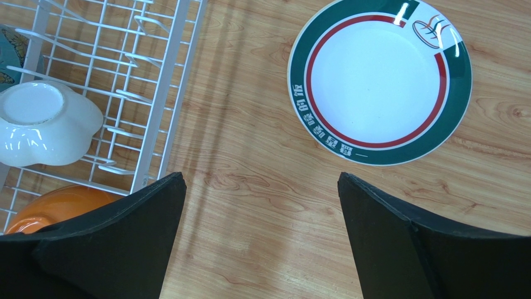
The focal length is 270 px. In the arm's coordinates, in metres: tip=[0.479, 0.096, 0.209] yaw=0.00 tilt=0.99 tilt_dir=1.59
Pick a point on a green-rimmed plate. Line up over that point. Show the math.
Green-rimmed plate: at (380, 81)
Where the gripper would land: (268, 178)
Gap right in the picture ≈ 0.135 m
Gap up in the picture ≈ 0.114 m
Picture right, in the arm's axes = (cos(yaw), sin(yaw)) = (cos(0.00), sin(0.00)) = (1.000, 0.000)
Picture up, in the arm's axes = (-sin(yaw), cos(yaw)) = (0.000, 1.000)
Move = gap right × picture right + gap up × picture up = 0.135 × (1.000, 0.000) + 0.114 × (0.000, 1.000) = (0.135, 0.114) m
Goal = tip + move = (0.479, 0.096) + (0.135, 0.114) = (0.614, 0.210) m
Length of the move = √(0.135² + 0.114²) = 0.177 m
Already lined up (within 0.02 m)? 0.177 ≥ 0.02, so no
